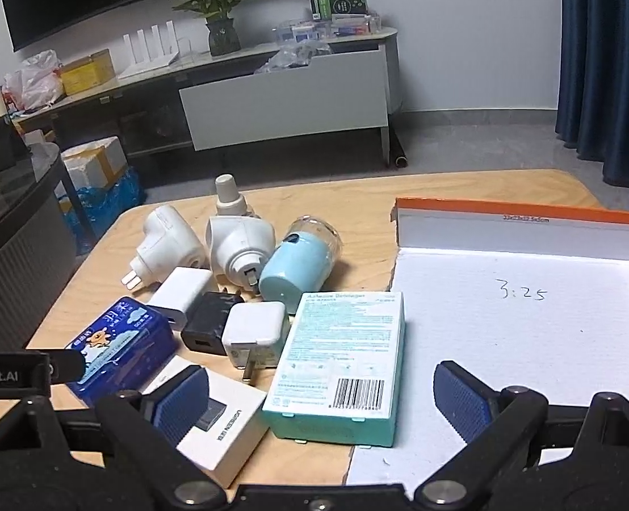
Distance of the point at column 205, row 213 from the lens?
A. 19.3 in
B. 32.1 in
A
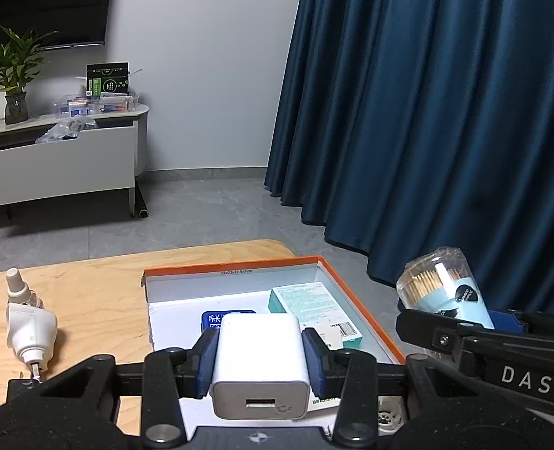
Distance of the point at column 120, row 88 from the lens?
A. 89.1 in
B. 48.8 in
B
